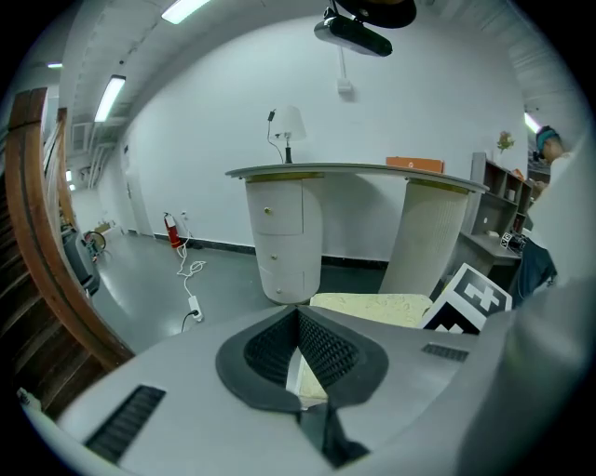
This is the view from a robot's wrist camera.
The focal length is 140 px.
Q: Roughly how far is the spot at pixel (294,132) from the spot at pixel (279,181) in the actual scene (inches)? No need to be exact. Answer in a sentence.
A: Measured point to point, the spot at pixel (294,132) and the spot at pixel (279,181) are 15 inches apart.
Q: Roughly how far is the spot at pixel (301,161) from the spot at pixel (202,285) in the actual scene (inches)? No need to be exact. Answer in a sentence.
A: Measured point to point, the spot at pixel (301,161) and the spot at pixel (202,285) are 47 inches apart.
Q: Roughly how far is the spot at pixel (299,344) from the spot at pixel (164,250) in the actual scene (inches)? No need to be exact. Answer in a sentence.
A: Measured point to point, the spot at pixel (299,344) and the spot at pixel (164,250) are 90 inches apart.
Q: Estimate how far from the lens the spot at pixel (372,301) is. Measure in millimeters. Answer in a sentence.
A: In this image, the depth of the spot at pixel (372,301) is roughly 311 millimeters.
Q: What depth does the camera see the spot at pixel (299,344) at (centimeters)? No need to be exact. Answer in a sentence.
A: Relative to the camera, the spot at pixel (299,344) sits at a depth of 10 centimeters.
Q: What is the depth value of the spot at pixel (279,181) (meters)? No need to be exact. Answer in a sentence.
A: From the lens, the spot at pixel (279,181) is about 0.50 meters away.
